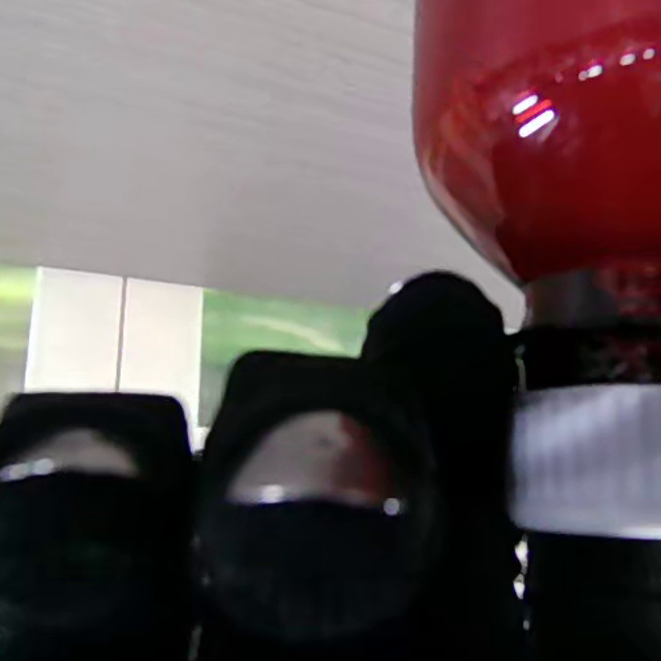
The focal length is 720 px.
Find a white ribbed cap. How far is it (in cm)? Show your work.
Location: (632, 453)
Edges: (638, 384), (638, 538)
Span in the image = 538 − 384 = 154 px
Real span ≈ 1.7 cm
Depth = focal length × real span / span in the image = 720 × 1.7 / 154 = 7.9 cm
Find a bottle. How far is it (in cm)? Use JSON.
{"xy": [632, 39], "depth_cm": 8.1}
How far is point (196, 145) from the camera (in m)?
0.262
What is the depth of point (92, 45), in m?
0.210
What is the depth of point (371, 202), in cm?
30.8
